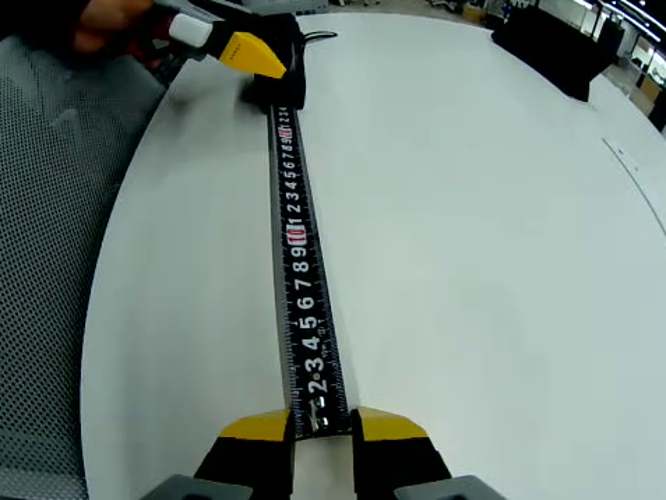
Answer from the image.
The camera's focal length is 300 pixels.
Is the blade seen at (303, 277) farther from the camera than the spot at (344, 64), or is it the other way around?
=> spot at (344, 64)
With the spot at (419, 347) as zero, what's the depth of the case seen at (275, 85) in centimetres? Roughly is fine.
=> 9
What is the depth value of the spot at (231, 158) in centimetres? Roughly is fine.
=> 21
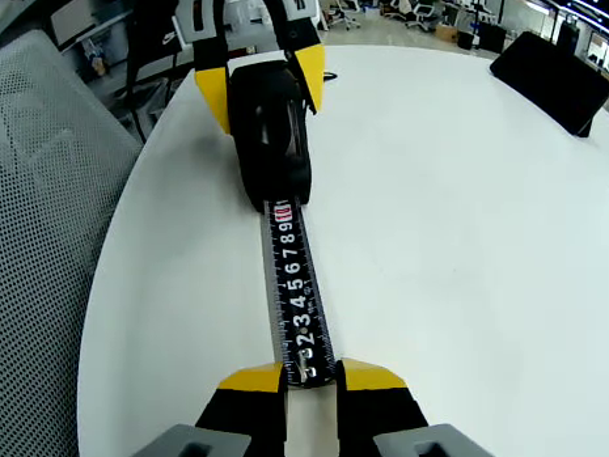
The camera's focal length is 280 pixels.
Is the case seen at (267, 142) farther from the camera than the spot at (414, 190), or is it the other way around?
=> spot at (414, 190)
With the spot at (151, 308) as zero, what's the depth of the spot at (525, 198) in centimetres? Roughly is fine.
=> 4
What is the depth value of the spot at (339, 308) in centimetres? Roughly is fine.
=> 14
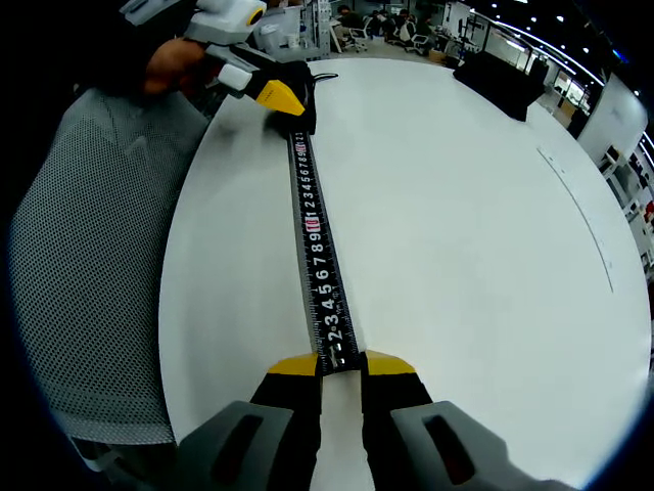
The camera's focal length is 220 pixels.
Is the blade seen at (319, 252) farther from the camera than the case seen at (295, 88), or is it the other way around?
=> case
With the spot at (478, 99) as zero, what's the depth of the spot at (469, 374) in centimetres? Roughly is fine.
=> -20
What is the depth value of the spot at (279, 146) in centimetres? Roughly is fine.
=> 22
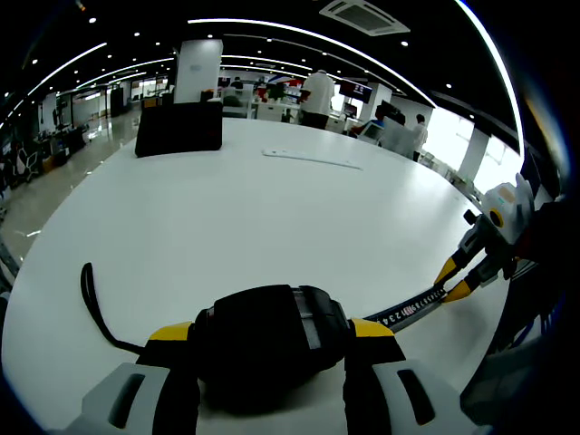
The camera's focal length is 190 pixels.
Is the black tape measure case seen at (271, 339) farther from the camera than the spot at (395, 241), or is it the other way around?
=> spot at (395, 241)
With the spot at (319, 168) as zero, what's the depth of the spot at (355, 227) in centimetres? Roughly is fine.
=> -15
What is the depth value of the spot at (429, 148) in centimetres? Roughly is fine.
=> 401
